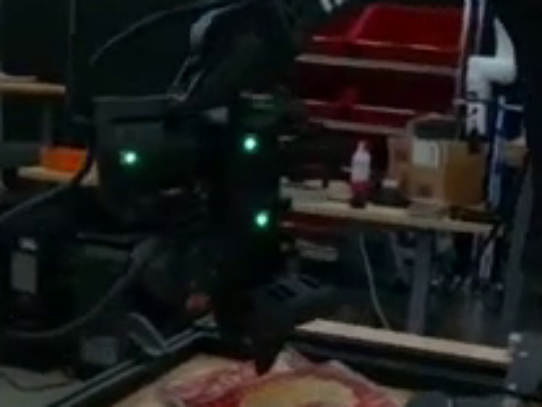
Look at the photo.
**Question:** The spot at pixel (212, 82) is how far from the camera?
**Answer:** 23.5 inches.

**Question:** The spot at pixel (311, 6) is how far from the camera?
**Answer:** 24.6 inches.

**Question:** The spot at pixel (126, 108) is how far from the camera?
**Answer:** 23.8 inches.

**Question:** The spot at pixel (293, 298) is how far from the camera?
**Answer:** 23.8 inches.

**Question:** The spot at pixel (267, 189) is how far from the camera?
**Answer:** 24.5 inches.

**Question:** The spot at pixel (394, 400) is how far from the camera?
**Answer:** 29.0 inches.

